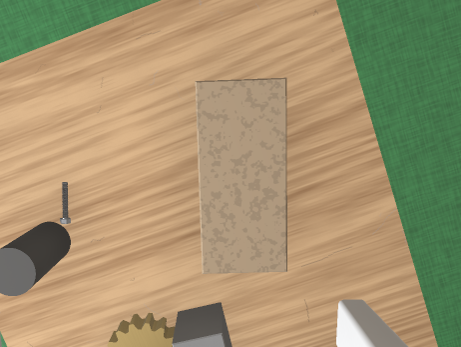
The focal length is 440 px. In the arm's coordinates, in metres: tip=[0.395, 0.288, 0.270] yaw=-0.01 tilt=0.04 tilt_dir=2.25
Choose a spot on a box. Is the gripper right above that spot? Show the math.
Box: pixel (242, 174)
Going straight down, the gripper lands at: (194, 205)
Offset right in the image ≈ 0.030 m
Offset up in the image ≈ 0.026 m
Image right, in the arm's axes = (cos(yaw), sin(yaw)) = (cos(-0.01), sin(-0.01)) = (1.000, -0.010)
Image up, in the arm's axes = (-sin(yaw), cos(yaw)) = (0.010, 1.000)
Move = offset right × image right + offset up × image up = 0.030 × (1.000, -0.010) + 0.026 × (0.010, 1.000) = (0.030, 0.026) m
Goal = tip + move = (0.395, 0.288) + (0.030, 0.026) = (0.425, 0.314) m
Length of the move = √(0.030² + 0.026²) = 0.040 m
Lined up (within 0.02 m)? 0.040 ≥ 0.02, so no
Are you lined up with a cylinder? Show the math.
Cylinder: pixel (27, 258)
Going straight down, the gripper lands at: (194, 205)
Offset right in the image ≈ -0.089 m
Offset up in the image ≈ -0.017 m
Image right, in the arm's axes = (cos(yaw), sin(yaw)) = (cos(-0.01), sin(-0.01)) = (1.000, -0.010)
Image up, in the arm's axes = (-sin(yaw), cos(yaw)) = (0.010, 1.000)
Move = offset right × image right + offset up × image up = -0.089 × (1.000, -0.010) + (-0.017) × (0.010, 1.000) = (-0.089, -0.016) m
Goal = tip + move = (0.395, 0.288) + (-0.089, -0.016) = (0.306, 0.272) m
Length of the move = √((-0.089)² + (-0.016)²) = 0.090 m
Lined up (within 0.02 m)? 0.090 ≥ 0.02, so no
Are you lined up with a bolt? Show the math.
Bolt: pixel (65, 204)
Going straight down, the gripper lands at: (194, 205)
Offset right in the image ≈ -0.086 m
Offset up in the image ≈ 0.001 m
Image right, in the arm's axes = (cos(yaw), sin(yaw)) = (cos(-0.01), sin(-0.01)) = (1.000, -0.010)
Image up, in the arm's axes = (-sin(yaw), cos(yaw)) = (0.010, 1.000)
Move = offset right × image right + offset up × image up = -0.086 × (1.000, -0.010) + 0.001 × (0.010, 1.000) = (-0.086, 0.002) m
Goal = tip + move = (0.395, 0.288) + (-0.086, 0.002) = (0.309, 0.290) m
Length of the move = √((-0.086)² + 0.002²) = 0.086 m
Lined up (within 0.02 m)? 0.086 ≥ 0.02, so no
